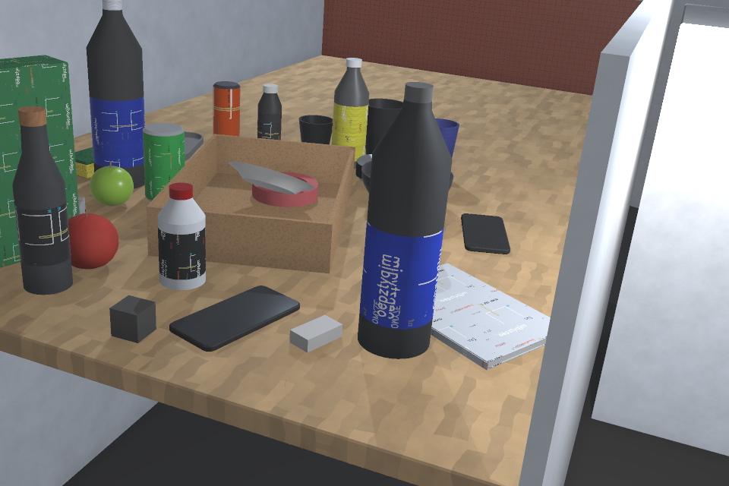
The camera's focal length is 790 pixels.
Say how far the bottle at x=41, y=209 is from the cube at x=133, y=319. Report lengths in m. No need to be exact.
0.2 m
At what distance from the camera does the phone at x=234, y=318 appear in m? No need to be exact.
1.0 m
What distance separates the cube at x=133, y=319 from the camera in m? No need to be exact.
0.9 m
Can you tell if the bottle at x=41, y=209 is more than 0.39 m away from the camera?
yes
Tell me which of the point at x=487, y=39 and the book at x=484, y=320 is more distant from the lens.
the point at x=487, y=39
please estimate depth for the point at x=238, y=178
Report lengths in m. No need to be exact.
1.4 m
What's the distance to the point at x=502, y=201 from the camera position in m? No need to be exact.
1.4 m
